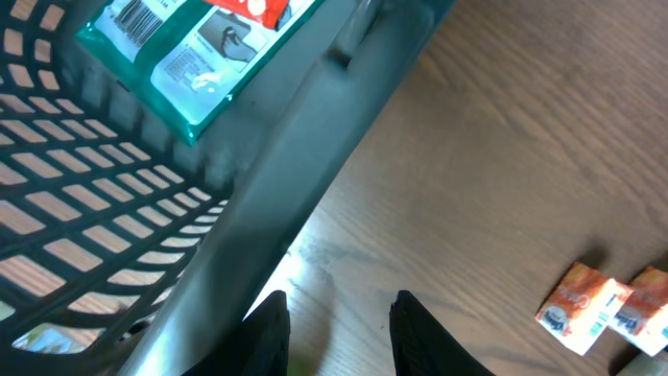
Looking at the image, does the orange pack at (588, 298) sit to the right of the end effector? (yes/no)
Yes.

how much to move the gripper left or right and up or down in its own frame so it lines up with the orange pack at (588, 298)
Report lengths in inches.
Move the gripper 9 inches right and 6 inches down.

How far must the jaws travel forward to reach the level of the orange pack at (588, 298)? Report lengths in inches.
Something like 6 inches.

